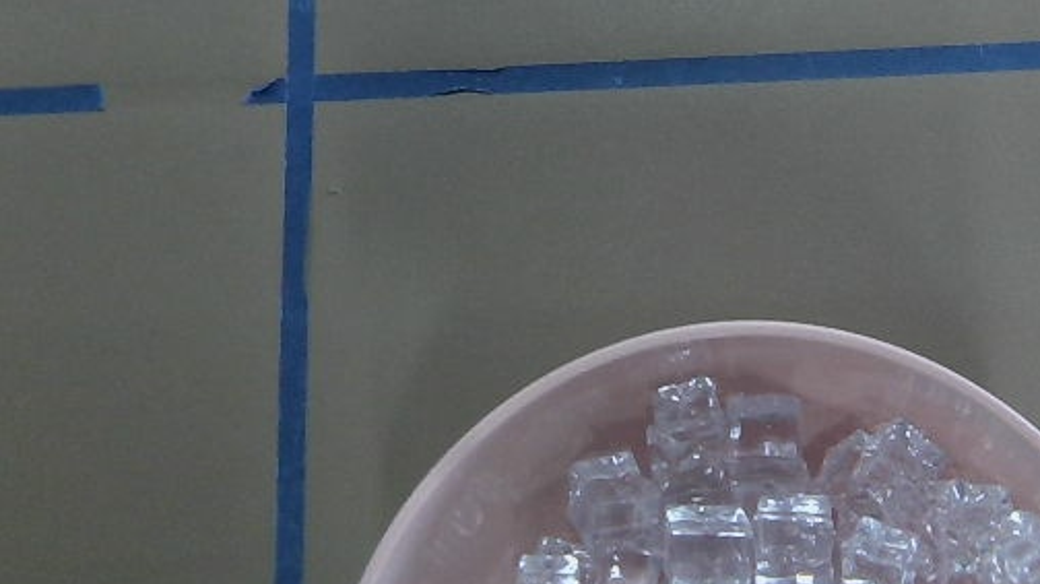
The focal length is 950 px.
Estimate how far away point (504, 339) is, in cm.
33.0
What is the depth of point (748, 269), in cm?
33.2
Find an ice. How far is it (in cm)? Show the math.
Location: (793, 525)
Edge pixels: (756, 552), (832, 552)
Size in pixels = 832 − 756 = 76 px
True size ≈ 2.2 cm
Depth = focal length × true size ÷ size in pixels = 950 × 2.2 ÷ 76 = 27.5 cm
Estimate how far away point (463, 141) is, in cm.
34.0
